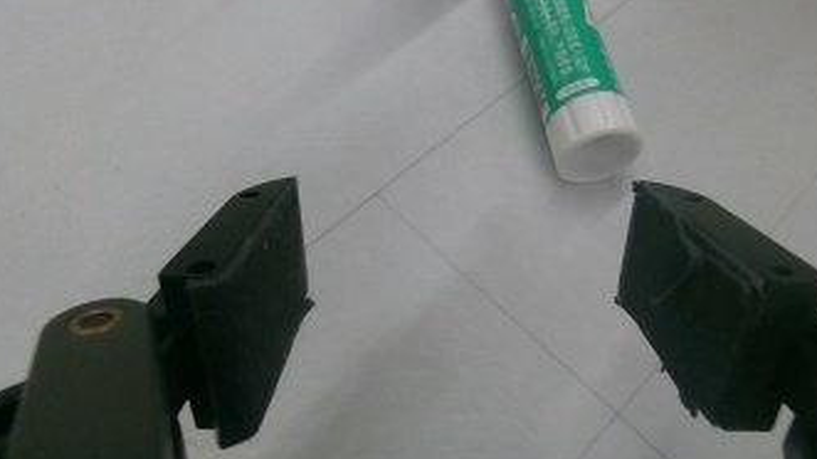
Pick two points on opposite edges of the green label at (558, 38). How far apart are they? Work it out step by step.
Physical size: about 2.3 cm
Opposite edges: (521, 52), (593, 26)
Apparent size = sqrt((593 - 521)^2 + (52 - 26)^2) = 77 px
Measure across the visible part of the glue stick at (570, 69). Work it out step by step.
Physical size: about 2.3 cm
Opposite edges: (532, 82), (607, 58)
Apparent size = sqrt((607 - 532)^2 + (82 - 58)^2) = 79 px
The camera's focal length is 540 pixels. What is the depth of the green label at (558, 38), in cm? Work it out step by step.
Distance = focal length * physical size / apparent size = 540 * 2.3 / 77 = 16.1 cm
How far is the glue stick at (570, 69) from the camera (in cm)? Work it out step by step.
Distance = focal length * physical size / apparent size = 540 * 2.3 / 79 = 15.7 cm
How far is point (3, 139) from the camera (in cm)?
17.4
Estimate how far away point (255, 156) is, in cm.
17.2
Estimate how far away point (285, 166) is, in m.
0.170
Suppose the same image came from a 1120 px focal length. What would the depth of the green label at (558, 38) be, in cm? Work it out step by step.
Distance = focal length * physical size / apparent size = 1120 * 2.3 / 77 = 33.5 cm
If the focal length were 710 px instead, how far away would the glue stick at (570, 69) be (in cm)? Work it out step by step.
Distance = focal length * physical size / apparent size = 710 * 2.3 / 79 = 20.7 cm
